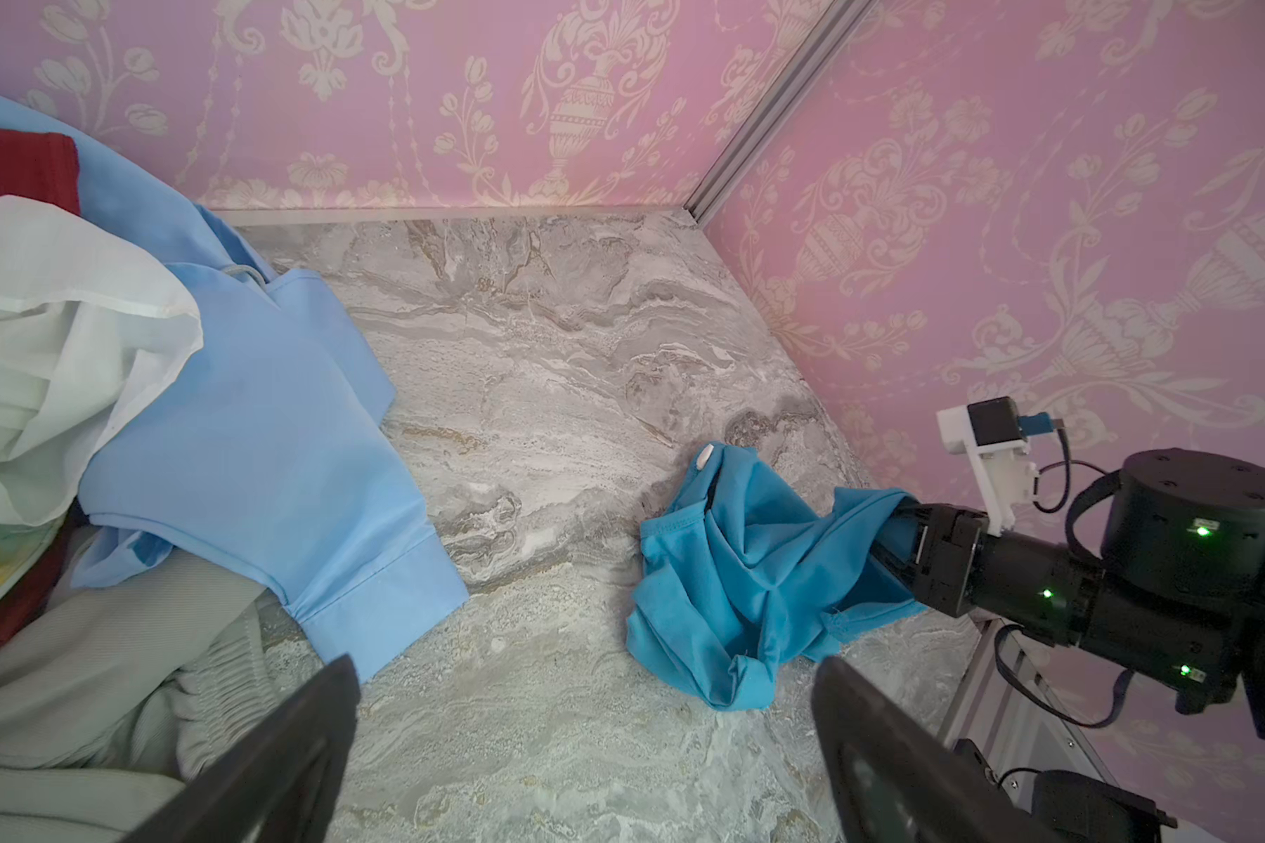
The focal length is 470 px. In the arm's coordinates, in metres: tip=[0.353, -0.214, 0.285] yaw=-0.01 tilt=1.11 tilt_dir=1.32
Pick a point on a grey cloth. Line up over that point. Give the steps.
Grey cloth: at (99, 657)
Where the gripper would land: (390, 733)
Offset right in the image ≈ -0.137 m
Offset up in the image ≈ 0.025 m
Image right, in the arm's axes = (cos(yaw), sin(yaw)) = (cos(-0.01), sin(-0.01)) = (1.000, -0.010)
Image up, in the arm's axes = (-sin(yaw), cos(yaw)) = (0.010, 1.000)
Move = offset right × image right + offset up × image up = -0.137 × (1.000, -0.010) + 0.025 × (0.010, 1.000) = (-0.137, 0.026) m
New position = tip + move = (0.353, -0.214) + (-0.137, 0.026) = (0.216, -0.188) m
Distance to move = √((-0.137)² + 0.026²) = 0.139 m
Lined up before moving (within 0.02 m)? 0.139 ≥ 0.02, so no
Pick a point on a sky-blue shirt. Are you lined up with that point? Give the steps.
Sky-blue shirt: at (266, 468)
Where the gripper would land: (390, 733)
Offset right in the image ≈ -0.099 m
Offset up in the image ≈ 0.111 m
Image right, in the arm's axes = (cos(yaw), sin(yaw)) = (cos(-0.01), sin(-0.01)) = (1.000, -0.010)
Image up, in the arm's axes = (-sin(yaw), cos(yaw)) = (0.010, 1.000)
Move = offset right × image right + offset up × image up = -0.099 × (1.000, -0.010) + 0.111 × (0.010, 1.000) = (-0.098, 0.112) m
New position = tip + move = (0.353, -0.214) + (-0.098, 0.112) = (0.255, -0.102) m
Distance to move = √((-0.098)² + 0.112²) = 0.149 m
Lined up (within 0.02 m)? 0.149 ≥ 0.02, so no
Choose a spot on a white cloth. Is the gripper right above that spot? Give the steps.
White cloth: at (48, 366)
Where the gripper would land: (390, 733)
Offset right in the image ≈ -0.200 m
Offset up in the image ≈ 0.138 m
Image right, in the arm's axes = (cos(yaw), sin(yaw)) = (cos(-0.01), sin(-0.01)) = (1.000, -0.010)
Image up, in the arm's axes = (-sin(yaw), cos(yaw)) = (0.010, 1.000)
Move = offset right × image right + offset up × image up = -0.200 × (1.000, -0.010) + 0.138 × (0.010, 1.000) = (-0.199, 0.140) m
New position = tip + move = (0.353, -0.214) + (-0.199, 0.140) = (0.154, -0.074) m
Distance to move = √((-0.199)² + 0.140²) = 0.243 m
Lined up (within 0.02 m)? 0.243 ≥ 0.02, so no
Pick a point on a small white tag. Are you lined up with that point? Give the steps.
Small white tag: at (705, 457)
Where the gripper would land: (390, 733)
Offset right in the image ≈ 0.255 m
Offset up in the image ≈ 0.225 m
Image right, in the arm's axes = (cos(yaw), sin(yaw)) = (cos(-0.01), sin(-0.01)) = (1.000, -0.010)
Image up, in the arm's axes = (-sin(yaw), cos(yaw)) = (0.010, 1.000)
Move = offset right × image right + offset up × image up = 0.255 × (1.000, -0.010) + 0.225 × (0.010, 1.000) = (0.257, 0.222) m
New position = tip + move = (0.353, -0.214) + (0.257, 0.222) = (0.610, 0.008) m
Distance to move = √(0.257² + 0.222²) = 0.340 m
Lined up (within 0.02 m)? 0.340 ≥ 0.02, so no
